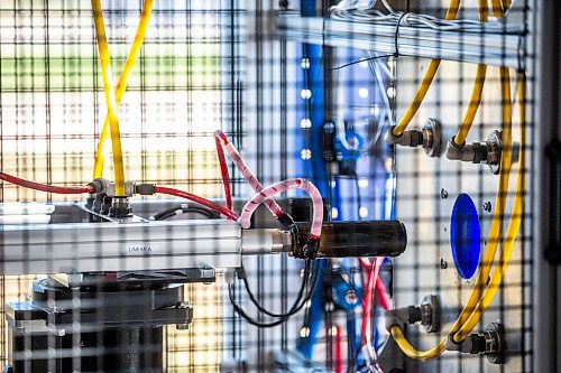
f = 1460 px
[request] how far between the black cylinder seen at (356, 239) and the spot at (361, 119)
Answer in metres. Return JSON.
[reply] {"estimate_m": 0.38}
[request] Tell me the distance from the camera to the black cylinder. Answer in metres. Return JSON.
[reply] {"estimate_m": 1.76}
[request] Does the pink tubing seen at (248, 173) fall at a range of less than 4 metres from the camera? Return JSON.
[reply] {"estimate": true}
[request] Guess how far the yellow hose seen at (490, 242) is from the lens. Answer in metres. Return JSON.
[reply] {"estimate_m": 1.68}
[request] How far is the pink tubing seen at (248, 173) from the black wire seen at (291, 310)? Answer in metres. Return JSON.
[reply] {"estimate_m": 0.32}
[request] Estimate, in the real 3D scene, the distance from the yellow hose seen at (490, 242) to the blue circular disc seen at (465, 236). Answer in metres. Return JSON.
[reply] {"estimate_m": 0.13}
